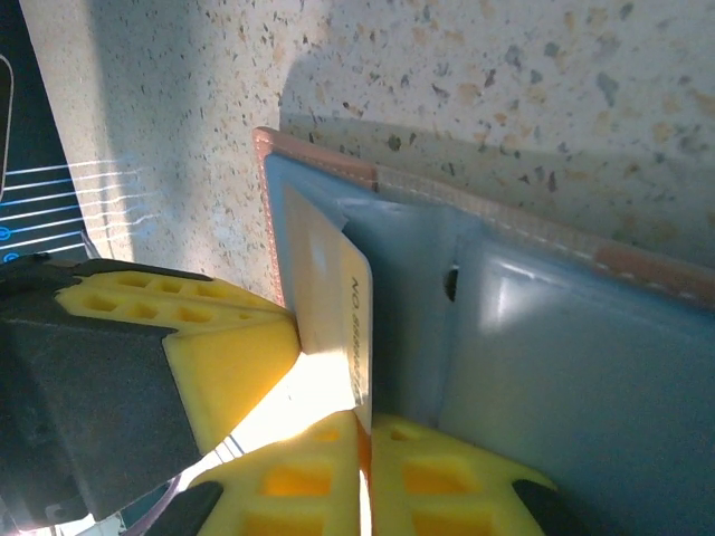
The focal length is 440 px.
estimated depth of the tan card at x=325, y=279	4.1 inches.
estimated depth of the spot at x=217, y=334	4.4 inches.
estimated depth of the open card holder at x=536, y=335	2.7 inches.
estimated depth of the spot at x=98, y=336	3.9 inches.
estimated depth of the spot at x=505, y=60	2.6 inches.
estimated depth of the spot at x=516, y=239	2.7 inches.
